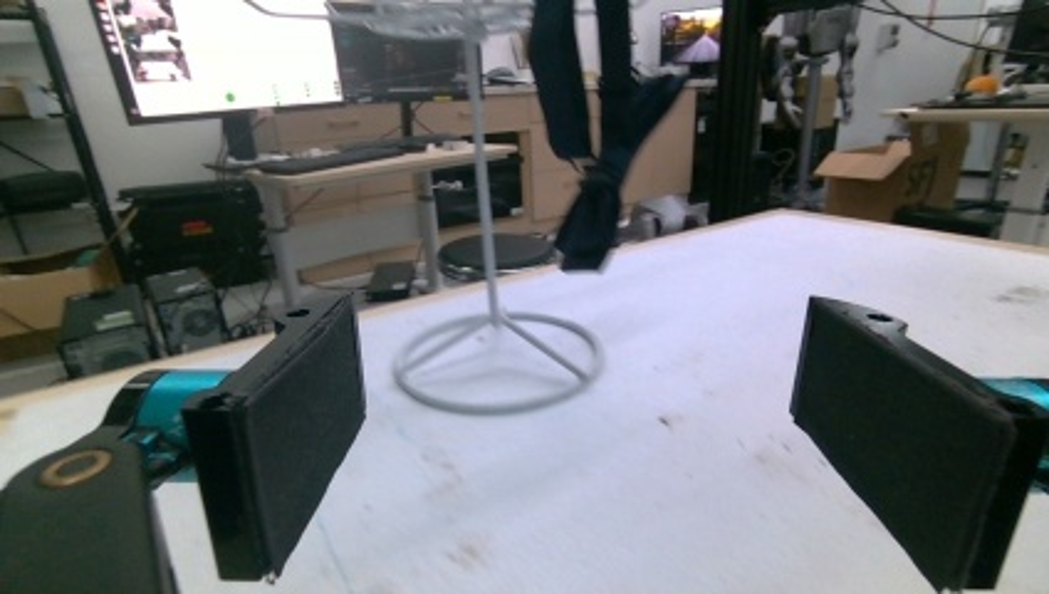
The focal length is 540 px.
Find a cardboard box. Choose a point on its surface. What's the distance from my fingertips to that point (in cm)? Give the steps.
Where the fingertips would meet: pixel (570, 332), depth ~ 11.4 cm
Cardboard box: pixel (886, 176), depth ~ 194.6 cm
Forward = object depth - fingertip depth = 194.6 - 11.4 = 183.2 cm
Right of the fingertips ~ 131.2 cm
Down from the fingertips ~ -44.7 cm
Straight-line distance = sqrt(forward**2 + right**2 + down**2) = sqrt(183.2**2 + 131.2**2 + (-44.7)**2) = 229.7 cm
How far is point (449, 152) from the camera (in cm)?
173.1
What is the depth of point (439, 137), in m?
1.879
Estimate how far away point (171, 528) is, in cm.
22.8
